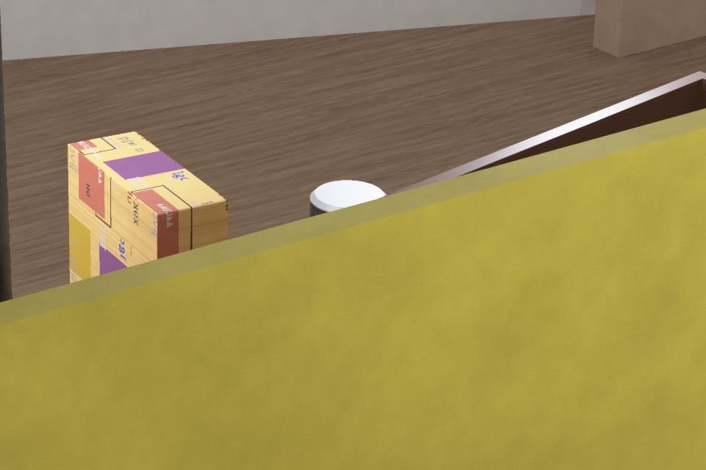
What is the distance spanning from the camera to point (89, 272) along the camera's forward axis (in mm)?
1999

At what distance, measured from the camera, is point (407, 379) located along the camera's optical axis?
4.270 feet

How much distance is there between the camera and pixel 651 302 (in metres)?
1.398

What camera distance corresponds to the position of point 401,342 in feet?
4.231

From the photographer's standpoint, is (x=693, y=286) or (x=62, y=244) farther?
(x=62, y=244)

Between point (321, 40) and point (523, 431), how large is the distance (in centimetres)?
425.8

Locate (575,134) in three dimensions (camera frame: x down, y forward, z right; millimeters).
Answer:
(-86, 2169, 189)

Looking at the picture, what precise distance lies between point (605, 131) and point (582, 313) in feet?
2.791

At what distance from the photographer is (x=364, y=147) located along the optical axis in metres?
5.040

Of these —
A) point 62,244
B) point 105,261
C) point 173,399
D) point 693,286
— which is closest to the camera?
point 173,399

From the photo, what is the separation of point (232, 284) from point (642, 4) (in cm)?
441.0

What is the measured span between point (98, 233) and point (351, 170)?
2975mm

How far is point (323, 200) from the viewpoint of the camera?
2.131 meters

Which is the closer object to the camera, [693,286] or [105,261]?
[693,286]

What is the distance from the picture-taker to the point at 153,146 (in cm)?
198.8

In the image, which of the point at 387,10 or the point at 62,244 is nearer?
the point at 62,244

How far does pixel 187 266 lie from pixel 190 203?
2.292ft

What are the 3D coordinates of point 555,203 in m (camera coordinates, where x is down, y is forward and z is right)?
(-0.016, 1.323, 0.105)

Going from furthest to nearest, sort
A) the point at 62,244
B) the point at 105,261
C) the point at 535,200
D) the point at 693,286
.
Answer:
1. the point at 62,244
2. the point at 105,261
3. the point at 693,286
4. the point at 535,200

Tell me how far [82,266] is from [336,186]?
10.18 inches

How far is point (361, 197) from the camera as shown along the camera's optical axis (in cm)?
213.9

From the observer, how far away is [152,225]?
188.0cm

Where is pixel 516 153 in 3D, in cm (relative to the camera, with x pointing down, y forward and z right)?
(-6.8, 211.5, 13.6)
